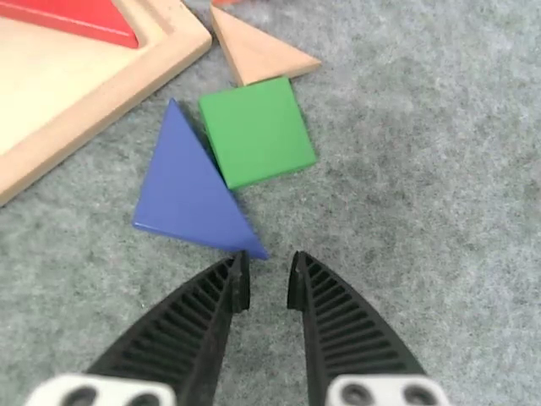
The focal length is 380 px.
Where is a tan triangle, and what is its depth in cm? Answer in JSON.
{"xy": [258, 55], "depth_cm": 14.8}
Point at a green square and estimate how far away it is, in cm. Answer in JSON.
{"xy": [255, 128], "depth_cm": 14.3}
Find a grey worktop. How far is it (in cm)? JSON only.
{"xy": [423, 169], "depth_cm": 16.8}
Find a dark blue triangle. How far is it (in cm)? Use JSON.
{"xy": [187, 194], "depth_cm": 13.5}
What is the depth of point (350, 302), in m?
0.102
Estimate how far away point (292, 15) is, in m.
0.162
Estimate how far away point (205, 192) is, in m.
0.136
